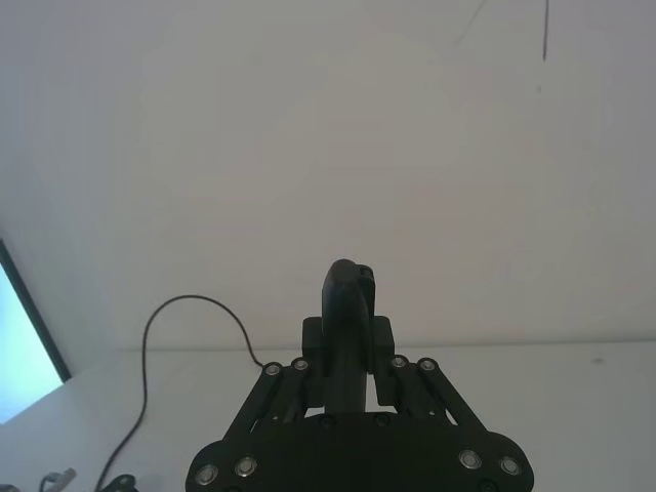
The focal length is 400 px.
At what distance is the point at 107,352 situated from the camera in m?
0.856

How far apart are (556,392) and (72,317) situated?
89.1 centimetres

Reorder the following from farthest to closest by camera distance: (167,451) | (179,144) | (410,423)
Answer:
1. (179,144)
2. (167,451)
3. (410,423)

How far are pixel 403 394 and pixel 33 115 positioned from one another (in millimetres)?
760

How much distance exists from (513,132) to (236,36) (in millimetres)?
350

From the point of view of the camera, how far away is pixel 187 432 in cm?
55.4

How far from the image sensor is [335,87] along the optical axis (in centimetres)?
48.6

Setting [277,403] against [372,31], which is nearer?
[277,403]

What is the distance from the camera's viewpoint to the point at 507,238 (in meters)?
0.502

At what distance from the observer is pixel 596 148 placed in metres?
0.432

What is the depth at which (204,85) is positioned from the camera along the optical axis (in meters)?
0.536

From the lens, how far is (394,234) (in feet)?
1.792

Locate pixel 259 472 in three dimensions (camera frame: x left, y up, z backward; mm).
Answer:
(17, -55, -97)

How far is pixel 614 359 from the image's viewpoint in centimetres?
47.1

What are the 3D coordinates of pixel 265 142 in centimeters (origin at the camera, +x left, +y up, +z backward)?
(8.7, 14.0, -54.6)

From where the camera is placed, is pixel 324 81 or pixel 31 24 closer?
pixel 324 81

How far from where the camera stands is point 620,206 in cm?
44.9

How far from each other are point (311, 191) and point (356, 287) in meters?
0.412

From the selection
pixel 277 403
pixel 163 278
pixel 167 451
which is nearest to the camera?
pixel 277 403

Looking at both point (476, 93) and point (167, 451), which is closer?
point (476, 93)

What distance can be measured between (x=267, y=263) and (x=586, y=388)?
44.9 cm

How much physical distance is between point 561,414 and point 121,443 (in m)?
0.565

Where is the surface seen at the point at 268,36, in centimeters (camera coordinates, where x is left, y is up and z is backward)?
(7.5, 25.3, -48.3)
